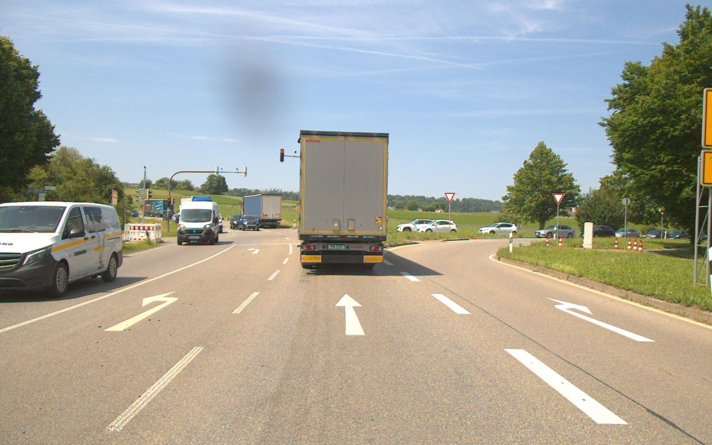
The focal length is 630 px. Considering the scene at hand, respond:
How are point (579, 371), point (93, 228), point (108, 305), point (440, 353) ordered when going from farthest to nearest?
point (93, 228), point (108, 305), point (440, 353), point (579, 371)

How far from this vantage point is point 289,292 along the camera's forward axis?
1355 centimetres

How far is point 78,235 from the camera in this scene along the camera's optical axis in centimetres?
1329

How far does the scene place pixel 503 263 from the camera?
82.2 ft

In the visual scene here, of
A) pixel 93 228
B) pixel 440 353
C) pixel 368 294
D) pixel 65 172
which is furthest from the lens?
pixel 65 172

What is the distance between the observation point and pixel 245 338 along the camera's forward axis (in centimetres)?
821

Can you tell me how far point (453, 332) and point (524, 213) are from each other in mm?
68214

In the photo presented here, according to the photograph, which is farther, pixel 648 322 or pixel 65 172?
pixel 65 172

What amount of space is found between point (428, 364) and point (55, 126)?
21174 mm

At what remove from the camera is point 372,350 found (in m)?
7.54

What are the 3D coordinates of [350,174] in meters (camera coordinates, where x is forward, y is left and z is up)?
(17.65, 0.15, 1.29)

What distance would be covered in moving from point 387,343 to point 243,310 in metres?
3.49

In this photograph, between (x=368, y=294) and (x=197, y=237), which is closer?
(x=368, y=294)

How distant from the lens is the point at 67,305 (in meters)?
11.2

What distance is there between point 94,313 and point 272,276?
746cm

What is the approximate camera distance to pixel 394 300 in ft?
41.1

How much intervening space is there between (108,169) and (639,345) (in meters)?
71.4

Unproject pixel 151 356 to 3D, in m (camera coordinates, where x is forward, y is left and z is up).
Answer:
(7.08, 2.29, -1.43)

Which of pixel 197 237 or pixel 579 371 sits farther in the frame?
pixel 197 237

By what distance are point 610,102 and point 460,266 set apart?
16.2 m

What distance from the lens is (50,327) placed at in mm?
8943

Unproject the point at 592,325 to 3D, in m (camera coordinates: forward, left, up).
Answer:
(9.86, -3.75, -1.55)

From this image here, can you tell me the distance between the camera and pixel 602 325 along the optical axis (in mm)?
9811
